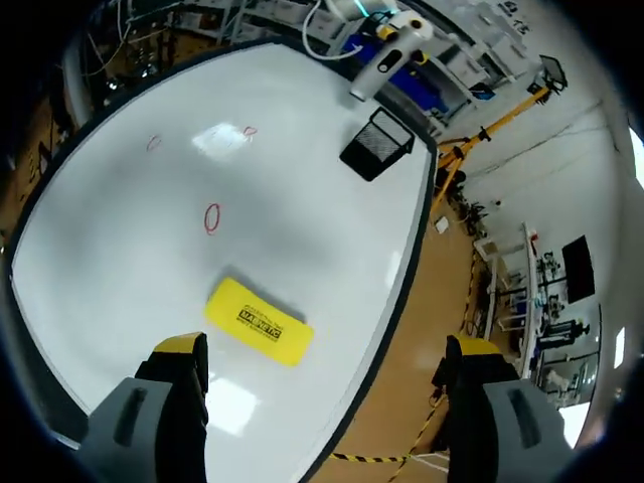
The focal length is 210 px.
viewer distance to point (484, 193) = 2039 millimetres.
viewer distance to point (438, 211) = 1839 millimetres.
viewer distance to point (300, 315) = 234 millimetres.
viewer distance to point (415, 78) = 1159 millimetres.
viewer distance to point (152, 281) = 168 millimetres.
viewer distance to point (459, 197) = 2109 millimetres.
